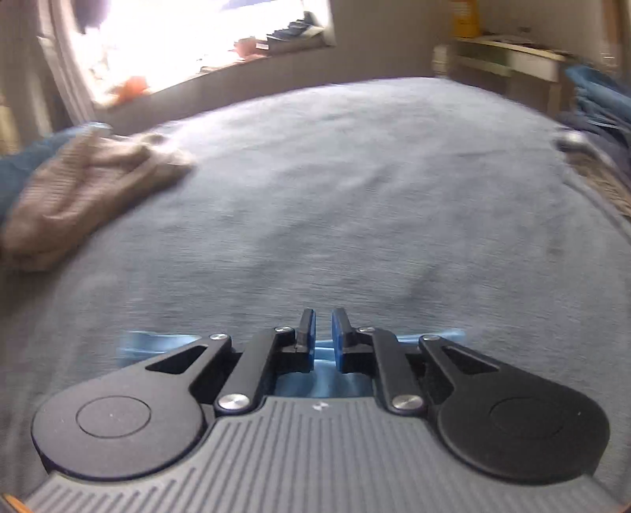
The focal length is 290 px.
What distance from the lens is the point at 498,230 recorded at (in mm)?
263

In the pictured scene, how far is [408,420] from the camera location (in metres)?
0.05

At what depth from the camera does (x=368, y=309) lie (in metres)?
0.22

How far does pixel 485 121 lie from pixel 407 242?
0.45 m

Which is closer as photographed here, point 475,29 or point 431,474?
point 431,474

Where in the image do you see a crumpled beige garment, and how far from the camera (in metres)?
[79,189], 0.386 metres

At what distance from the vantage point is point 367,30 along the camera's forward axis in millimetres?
1311

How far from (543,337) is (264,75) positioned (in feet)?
5.58

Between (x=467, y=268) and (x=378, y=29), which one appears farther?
(x=378, y=29)

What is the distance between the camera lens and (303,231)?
0.990ft

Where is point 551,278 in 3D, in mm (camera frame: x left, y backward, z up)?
(-207, -205, -27)

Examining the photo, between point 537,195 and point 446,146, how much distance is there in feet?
0.58

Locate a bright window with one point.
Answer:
[196, 40]

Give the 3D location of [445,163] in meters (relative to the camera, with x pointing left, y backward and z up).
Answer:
(-0.176, -0.378, 0.118)

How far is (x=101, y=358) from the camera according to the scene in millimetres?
204

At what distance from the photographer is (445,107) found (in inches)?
23.83

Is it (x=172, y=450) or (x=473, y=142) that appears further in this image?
(x=473, y=142)

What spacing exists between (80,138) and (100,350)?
0.50 metres

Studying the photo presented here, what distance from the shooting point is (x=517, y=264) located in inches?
8.86
